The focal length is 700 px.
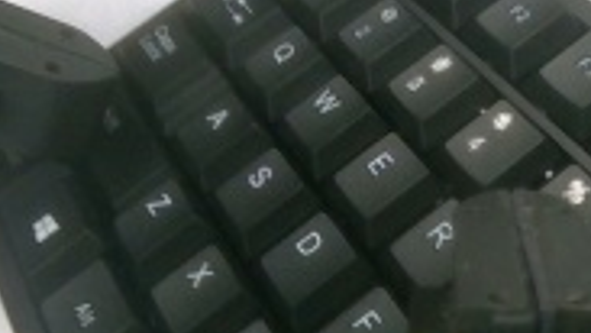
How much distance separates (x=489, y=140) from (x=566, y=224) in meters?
0.03

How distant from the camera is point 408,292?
114 millimetres

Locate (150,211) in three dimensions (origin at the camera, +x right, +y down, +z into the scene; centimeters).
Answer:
(-2.7, 0.9, 14.4)

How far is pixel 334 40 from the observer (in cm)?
15.1

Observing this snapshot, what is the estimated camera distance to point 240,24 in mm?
161

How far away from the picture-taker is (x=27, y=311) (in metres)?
0.15

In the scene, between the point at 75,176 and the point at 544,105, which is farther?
the point at 75,176

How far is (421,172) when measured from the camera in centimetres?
12.3

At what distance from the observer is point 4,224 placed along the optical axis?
16.0 centimetres

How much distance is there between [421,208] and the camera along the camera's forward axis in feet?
0.39

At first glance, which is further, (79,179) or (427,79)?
(79,179)

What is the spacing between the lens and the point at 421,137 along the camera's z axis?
5.04 inches

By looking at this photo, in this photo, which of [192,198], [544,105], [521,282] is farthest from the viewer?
[192,198]

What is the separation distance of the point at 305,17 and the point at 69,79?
0.159ft

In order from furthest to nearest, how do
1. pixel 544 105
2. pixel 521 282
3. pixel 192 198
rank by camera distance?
pixel 192 198, pixel 544 105, pixel 521 282

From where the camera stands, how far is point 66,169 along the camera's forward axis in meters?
0.16

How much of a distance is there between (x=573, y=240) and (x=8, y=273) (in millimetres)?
117

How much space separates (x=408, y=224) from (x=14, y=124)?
0.08 meters

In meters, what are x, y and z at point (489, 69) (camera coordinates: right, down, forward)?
(0.037, -0.019, 0.131)

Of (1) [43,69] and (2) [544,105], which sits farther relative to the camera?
(1) [43,69]

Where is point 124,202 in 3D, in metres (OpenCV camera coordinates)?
(-0.032, 0.007, 0.148)

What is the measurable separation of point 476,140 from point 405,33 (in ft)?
0.10
